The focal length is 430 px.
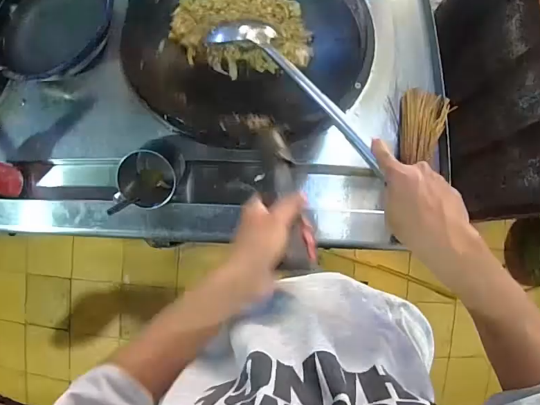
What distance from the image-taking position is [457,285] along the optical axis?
0.366 metres

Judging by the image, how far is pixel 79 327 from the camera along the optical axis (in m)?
1.299

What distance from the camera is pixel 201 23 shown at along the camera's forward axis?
652 millimetres

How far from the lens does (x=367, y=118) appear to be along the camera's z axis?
0.759m

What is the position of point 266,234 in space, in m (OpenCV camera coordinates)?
(-0.004, 0.032, 0.421)

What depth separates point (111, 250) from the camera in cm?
135.6

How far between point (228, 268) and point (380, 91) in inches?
20.35

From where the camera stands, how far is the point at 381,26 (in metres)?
0.781

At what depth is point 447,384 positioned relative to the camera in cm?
131.6

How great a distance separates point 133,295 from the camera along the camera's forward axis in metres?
1.335

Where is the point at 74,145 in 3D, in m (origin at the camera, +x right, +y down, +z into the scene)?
(-0.366, -0.113, 0.742)

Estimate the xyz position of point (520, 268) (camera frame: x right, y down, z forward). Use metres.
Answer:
(0.867, 0.202, 1.267)

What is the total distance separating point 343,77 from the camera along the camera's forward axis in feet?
2.190

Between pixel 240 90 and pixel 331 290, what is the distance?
1.182 feet
